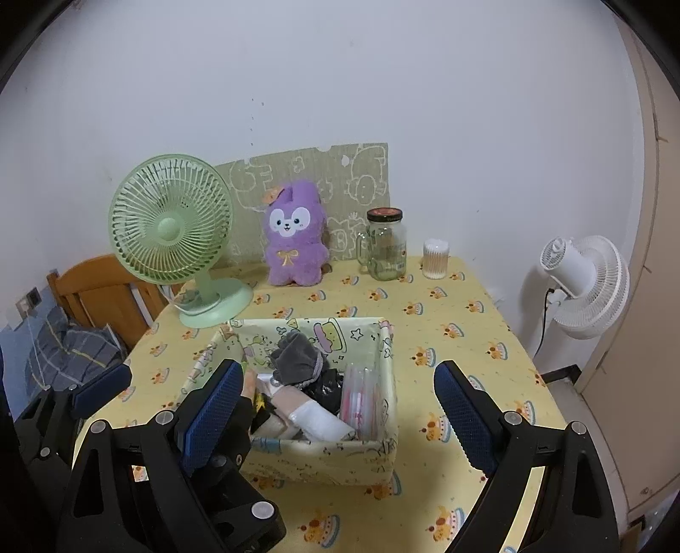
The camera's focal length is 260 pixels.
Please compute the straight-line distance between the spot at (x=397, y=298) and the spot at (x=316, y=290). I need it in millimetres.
166 millimetres.
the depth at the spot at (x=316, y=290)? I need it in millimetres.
537 millimetres.
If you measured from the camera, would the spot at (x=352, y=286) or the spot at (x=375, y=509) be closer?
The spot at (x=375, y=509).
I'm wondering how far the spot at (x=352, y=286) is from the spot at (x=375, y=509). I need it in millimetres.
417 millimetres.
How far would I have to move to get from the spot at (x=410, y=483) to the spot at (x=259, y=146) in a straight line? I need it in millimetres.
654 millimetres.
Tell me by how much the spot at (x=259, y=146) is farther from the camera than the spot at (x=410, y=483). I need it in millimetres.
312 millimetres.
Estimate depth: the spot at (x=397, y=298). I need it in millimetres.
483 millimetres.
